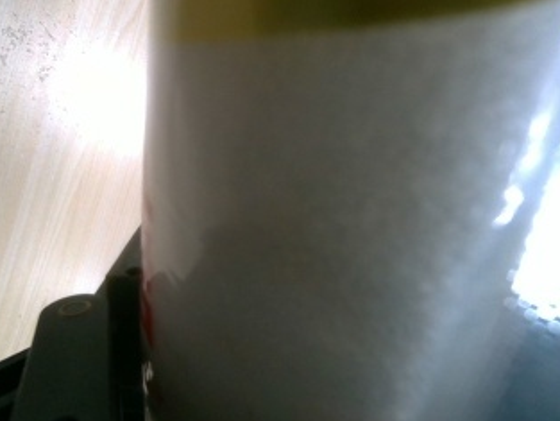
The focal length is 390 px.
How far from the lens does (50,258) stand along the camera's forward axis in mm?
310

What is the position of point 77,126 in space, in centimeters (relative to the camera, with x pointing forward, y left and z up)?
(27.0, 14.7, 6.2)

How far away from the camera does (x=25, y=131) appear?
0.215 meters

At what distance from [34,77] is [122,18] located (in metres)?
0.098

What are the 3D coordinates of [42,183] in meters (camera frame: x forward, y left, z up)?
(0.253, 0.164, 0.019)

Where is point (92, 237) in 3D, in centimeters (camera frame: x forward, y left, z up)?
(33.3, 16.8, -2.4)

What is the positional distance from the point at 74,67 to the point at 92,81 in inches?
1.16

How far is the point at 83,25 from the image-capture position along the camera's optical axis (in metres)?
0.230

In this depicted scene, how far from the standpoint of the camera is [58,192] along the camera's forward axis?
0.280m

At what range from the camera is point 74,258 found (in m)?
0.334

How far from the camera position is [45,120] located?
22.9 cm

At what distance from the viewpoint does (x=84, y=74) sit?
0.253m

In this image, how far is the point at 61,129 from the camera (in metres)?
0.251

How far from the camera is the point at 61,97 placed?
23.7cm
